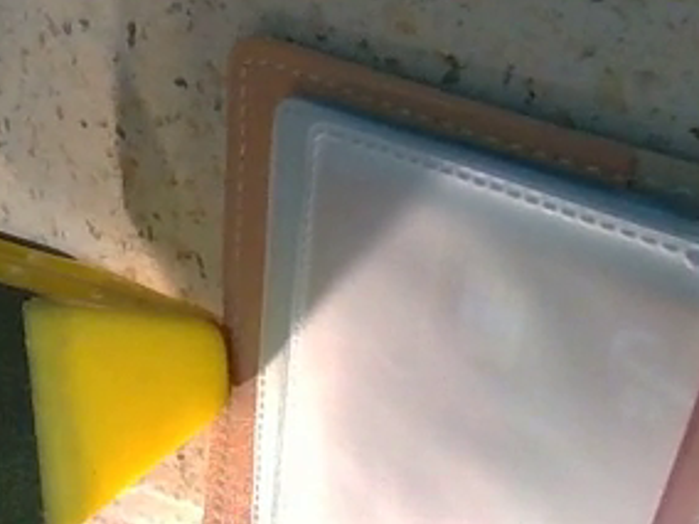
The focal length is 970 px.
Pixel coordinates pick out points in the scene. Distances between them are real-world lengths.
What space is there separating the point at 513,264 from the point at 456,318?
12 mm

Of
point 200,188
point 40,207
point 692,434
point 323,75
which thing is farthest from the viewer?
point 40,207

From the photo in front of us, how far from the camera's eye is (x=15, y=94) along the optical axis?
0.18 meters

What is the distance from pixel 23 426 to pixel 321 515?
0.161 ft

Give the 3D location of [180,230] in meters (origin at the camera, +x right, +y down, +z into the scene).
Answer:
(-0.029, -0.005, 0.162)

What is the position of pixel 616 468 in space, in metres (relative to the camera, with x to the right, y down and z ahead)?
(0.030, 0.023, 0.113)

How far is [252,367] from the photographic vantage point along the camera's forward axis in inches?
6.03

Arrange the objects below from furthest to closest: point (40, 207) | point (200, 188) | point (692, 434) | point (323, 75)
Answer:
point (40, 207) → point (200, 188) → point (323, 75) → point (692, 434)

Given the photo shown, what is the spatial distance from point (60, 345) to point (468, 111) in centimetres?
6.1

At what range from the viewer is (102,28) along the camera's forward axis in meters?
0.16

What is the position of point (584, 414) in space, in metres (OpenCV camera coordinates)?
(0.026, 0.017, 0.114)

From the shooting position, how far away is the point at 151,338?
0.14 m

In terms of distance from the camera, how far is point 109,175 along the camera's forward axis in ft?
0.55

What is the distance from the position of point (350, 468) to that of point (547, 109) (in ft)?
0.20

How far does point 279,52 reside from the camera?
0.13 metres

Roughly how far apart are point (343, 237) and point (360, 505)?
41 millimetres

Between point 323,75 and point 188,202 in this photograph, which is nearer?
point 323,75

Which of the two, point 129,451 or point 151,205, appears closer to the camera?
point 129,451

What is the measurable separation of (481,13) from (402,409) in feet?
0.17

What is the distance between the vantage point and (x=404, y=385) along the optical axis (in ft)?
0.43

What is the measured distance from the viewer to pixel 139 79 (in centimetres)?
15.5

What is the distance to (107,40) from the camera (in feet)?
0.52

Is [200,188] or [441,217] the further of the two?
[200,188]
